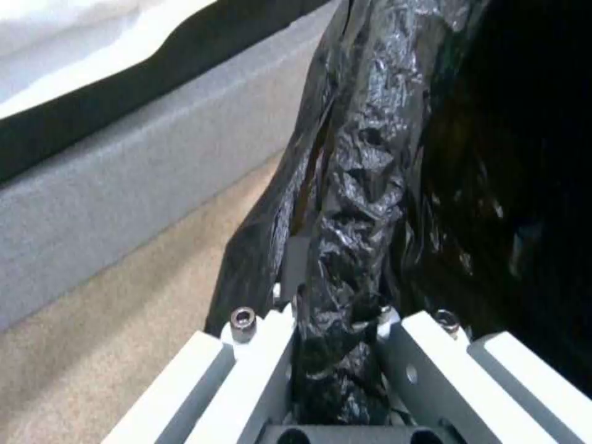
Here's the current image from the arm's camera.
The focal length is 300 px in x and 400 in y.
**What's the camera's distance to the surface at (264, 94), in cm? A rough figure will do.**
48 centimetres

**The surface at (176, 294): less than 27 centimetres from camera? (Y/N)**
N

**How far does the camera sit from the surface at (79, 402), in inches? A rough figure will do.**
14 inches

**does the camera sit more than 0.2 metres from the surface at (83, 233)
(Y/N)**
Y

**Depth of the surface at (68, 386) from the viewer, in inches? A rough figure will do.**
15 inches

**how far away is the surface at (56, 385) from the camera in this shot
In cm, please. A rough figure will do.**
37 centimetres

